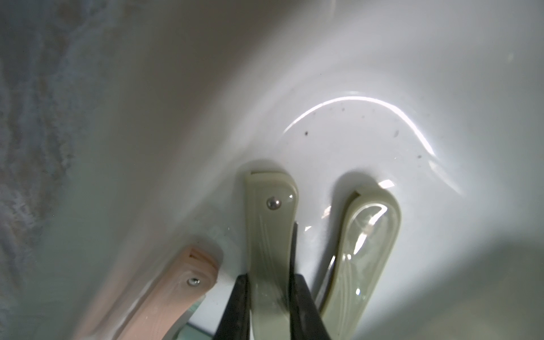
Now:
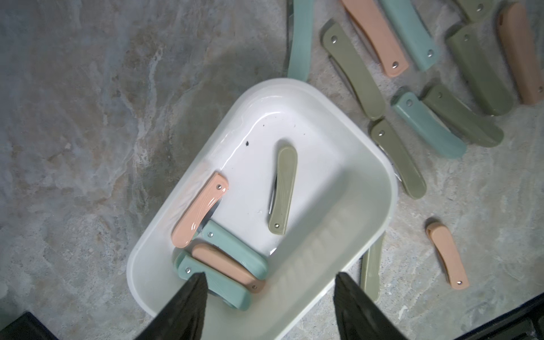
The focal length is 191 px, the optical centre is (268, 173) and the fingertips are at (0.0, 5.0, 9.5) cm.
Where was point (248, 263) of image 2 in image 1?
out of view
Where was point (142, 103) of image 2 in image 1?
out of view
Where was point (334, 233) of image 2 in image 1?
out of view
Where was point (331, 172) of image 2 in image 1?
[473, 240]
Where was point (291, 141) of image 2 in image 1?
[383, 174]
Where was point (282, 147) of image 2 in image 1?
[357, 198]
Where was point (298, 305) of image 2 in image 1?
out of view
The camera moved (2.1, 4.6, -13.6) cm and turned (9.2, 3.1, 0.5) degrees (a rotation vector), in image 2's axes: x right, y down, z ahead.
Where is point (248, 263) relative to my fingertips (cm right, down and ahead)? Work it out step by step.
In image 1: out of view, so can't triangulate
Depth by eye ≈ 23.7 cm
Right of the camera ≈ -2.4 cm
Down from the camera ≈ 10.5 cm
Offset = (right, down, depth) - fingertips = (-2.4, 10.5, 23.7) - (0.0, 5.0, 9.5) = (-2.4, 5.5, 14.2) cm
Would the fingertips close on that exact spot? no
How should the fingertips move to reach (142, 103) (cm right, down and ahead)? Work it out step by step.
In image 1: out of view, so can't triangulate
Depth by eye ≈ 20.8 cm
Right of the camera ≈ -13.8 cm
Down from the camera ≈ -7.2 cm
Offset = (right, down, depth) - fingertips = (-13.8, -7.2, 20.8) - (0.0, 5.0, 9.5) = (-13.8, -12.2, 11.3) cm
Would the fingertips close on that exact spot? no
